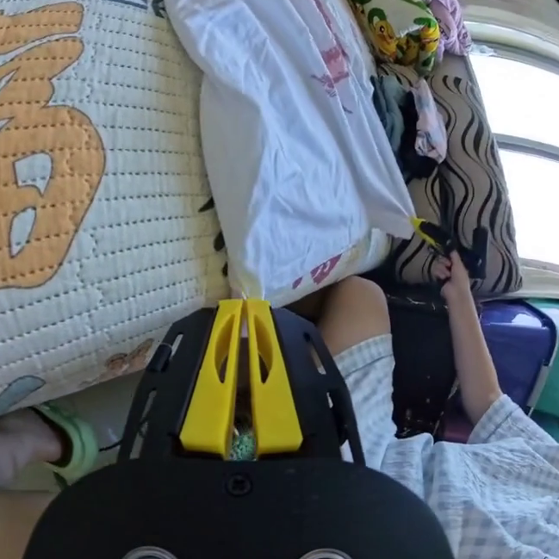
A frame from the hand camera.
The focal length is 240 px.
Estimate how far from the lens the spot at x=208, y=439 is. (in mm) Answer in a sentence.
The spot at x=208, y=439 is at a depth of 56 millimeters.

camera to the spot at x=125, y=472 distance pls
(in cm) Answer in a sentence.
The spot at x=125, y=472 is at a depth of 3.8 centimeters.

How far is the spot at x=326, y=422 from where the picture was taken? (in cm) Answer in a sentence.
The spot at x=326, y=422 has a depth from the camera of 6.4 centimeters.

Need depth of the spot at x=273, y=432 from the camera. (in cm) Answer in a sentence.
Relative to the camera, the spot at x=273, y=432 sits at a depth of 6.1 centimeters.

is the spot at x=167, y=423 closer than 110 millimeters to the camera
yes

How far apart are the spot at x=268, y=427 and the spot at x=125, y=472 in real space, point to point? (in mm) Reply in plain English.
Straight-line distance, the spot at x=268, y=427 to the spot at x=125, y=472: 41 millimeters.

